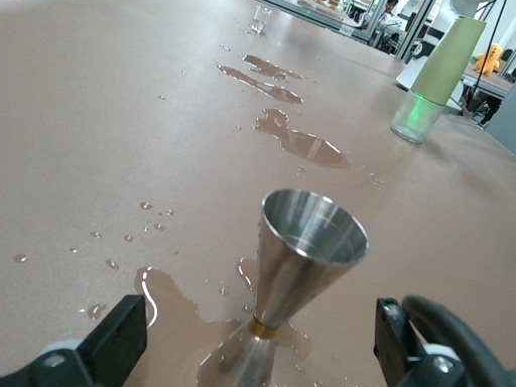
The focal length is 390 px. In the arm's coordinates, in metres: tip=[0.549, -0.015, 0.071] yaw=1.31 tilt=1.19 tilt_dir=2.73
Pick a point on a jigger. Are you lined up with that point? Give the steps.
Jigger: at (287, 280)
Going straight down, the gripper lands at: (260, 317)
Offset right in the picture ≈ 0.004 m
Offset up in the picture ≈ 0.000 m
Picture right, in the arm's axes = (cos(yaw), sin(yaw)) = (cos(1.31), sin(1.31)) = (0.258, 0.966)
Picture up, in the arm's axes = (-sin(yaw), cos(yaw)) = (-0.966, 0.258)
Move = offset right * picture right + offset up * picture up = 0.004 * (0.258, 0.966) + 0.000 * (-0.966, 0.258) = (0.001, 0.004) m
Target = tip + move = (0.549, -0.015) + (0.001, 0.004) = (0.550, -0.011) m
Distance to move = sqrt(0.001^2 + 0.004^2) = 0.004 m
Lined up (within 0.02 m)? 0.004 < 0.02, so yes
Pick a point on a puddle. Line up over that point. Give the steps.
Puddle: at (176, 301)
Going straight down, the gripper lands at: (260, 317)
Offset right in the picture ≈ -0.034 m
Offset up in the picture ≈ 0.063 m
Picture right, in the arm's axes = (cos(yaw), sin(yaw)) = (cos(1.31), sin(1.31)) = (0.258, 0.966)
Picture up, in the arm's axes = (-sin(yaw), cos(yaw)) = (-0.966, 0.258)
Move = offset right * picture right + offset up * picture up = -0.034 * (0.258, 0.966) + 0.063 * (-0.966, 0.258) = (-0.070, -0.017) m
Target = tip + move = (0.549, -0.015) + (-0.070, -0.017) = (0.479, -0.032) m
Distance to move = sqrt((-0.070)^2 + (-0.017)^2) = 0.072 m
Lined up before moving (within 0.02 m)? 0.072 >= 0.02, so no
